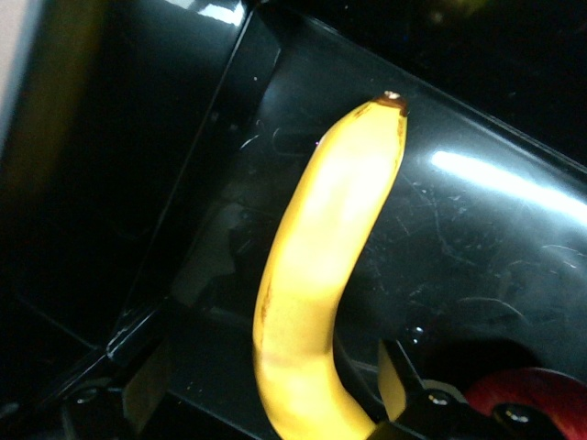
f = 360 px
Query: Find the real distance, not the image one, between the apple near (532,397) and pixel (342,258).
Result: ~101 mm.
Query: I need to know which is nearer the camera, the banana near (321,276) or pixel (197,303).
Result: The banana near (321,276).
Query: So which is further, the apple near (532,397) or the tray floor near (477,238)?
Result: The tray floor.
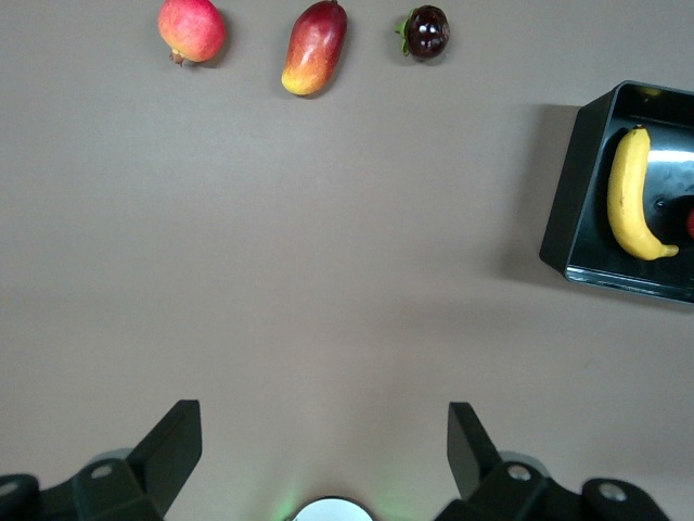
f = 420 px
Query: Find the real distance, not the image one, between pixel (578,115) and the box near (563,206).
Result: ~130 mm.
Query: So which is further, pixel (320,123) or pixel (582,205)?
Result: Pixel (320,123).
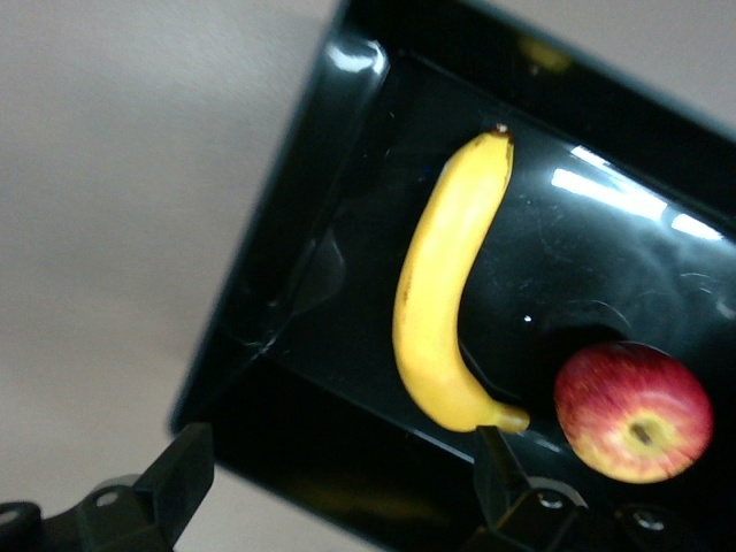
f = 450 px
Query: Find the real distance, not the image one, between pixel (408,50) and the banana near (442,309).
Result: ~149 mm.
